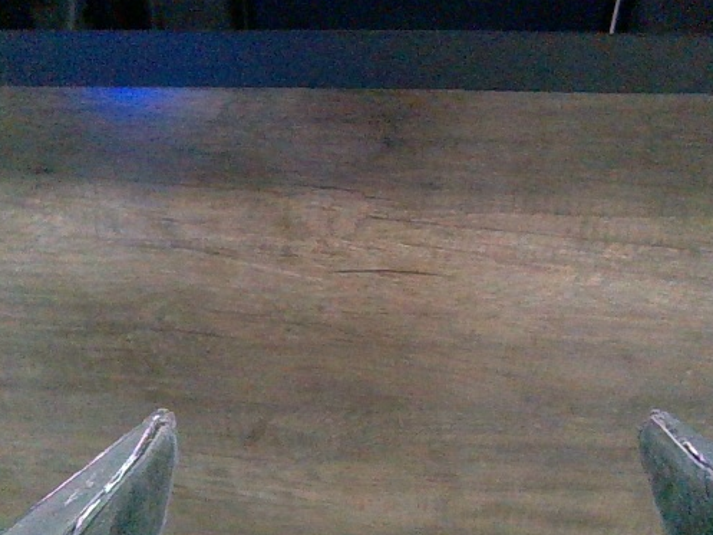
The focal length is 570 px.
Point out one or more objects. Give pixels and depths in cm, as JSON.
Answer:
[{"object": "wood panel", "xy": [359, 299], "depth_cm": 41.5}]

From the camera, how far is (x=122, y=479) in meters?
0.079

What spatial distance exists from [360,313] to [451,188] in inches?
4.44

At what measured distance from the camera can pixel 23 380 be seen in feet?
1.544

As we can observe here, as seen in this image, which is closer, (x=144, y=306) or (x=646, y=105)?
(x=646, y=105)

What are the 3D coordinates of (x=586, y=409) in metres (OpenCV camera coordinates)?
(0.181, 0.112, 0.443)

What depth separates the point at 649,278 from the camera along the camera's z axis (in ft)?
1.277

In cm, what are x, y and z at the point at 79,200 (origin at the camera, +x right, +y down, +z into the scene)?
(-19.1, -4.6, 39.6)

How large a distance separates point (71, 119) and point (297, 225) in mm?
160

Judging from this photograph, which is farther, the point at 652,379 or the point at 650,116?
the point at 652,379

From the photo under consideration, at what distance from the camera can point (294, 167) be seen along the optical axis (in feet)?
1.232

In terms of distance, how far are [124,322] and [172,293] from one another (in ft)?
0.167

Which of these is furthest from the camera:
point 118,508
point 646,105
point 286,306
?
point 286,306

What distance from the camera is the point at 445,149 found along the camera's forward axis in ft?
1.190

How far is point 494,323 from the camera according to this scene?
41.4 centimetres

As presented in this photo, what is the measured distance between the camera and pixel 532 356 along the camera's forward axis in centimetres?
42.3

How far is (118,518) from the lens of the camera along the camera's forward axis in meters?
0.078

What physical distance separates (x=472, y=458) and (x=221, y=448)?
22.0cm
